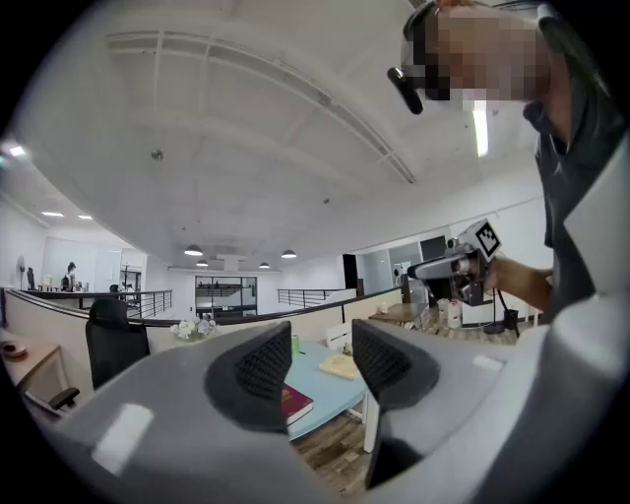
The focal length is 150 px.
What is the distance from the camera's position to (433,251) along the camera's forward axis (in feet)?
13.253

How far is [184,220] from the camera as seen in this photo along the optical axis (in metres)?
3.805

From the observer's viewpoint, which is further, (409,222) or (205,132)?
(409,222)

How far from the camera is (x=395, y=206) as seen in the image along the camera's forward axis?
3427mm

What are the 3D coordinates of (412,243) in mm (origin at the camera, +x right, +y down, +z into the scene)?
(3384, -141, 4608)

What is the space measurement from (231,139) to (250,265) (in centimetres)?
607.4

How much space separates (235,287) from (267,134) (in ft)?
22.168

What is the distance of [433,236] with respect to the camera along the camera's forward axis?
13.290 ft

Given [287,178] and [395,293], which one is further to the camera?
[287,178]

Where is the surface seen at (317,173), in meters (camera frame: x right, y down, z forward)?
(0.040, -1.592, 2.983)

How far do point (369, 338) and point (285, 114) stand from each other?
8.725 ft

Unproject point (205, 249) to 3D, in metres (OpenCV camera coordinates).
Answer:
(-4.915, 0.083, 5.707)

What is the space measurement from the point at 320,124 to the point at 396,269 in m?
4.982

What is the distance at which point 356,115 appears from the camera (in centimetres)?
155.4

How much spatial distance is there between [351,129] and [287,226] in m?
4.081

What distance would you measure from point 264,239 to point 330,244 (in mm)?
3007

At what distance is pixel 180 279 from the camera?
5293mm

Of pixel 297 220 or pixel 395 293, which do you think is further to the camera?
pixel 297 220

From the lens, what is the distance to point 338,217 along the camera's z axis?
4803 mm

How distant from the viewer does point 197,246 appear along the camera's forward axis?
3.438 meters

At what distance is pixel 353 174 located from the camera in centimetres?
321.7

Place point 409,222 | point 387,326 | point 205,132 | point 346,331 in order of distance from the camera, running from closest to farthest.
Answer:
point 387,326 < point 346,331 < point 205,132 < point 409,222

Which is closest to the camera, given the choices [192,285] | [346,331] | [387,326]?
[387,326]
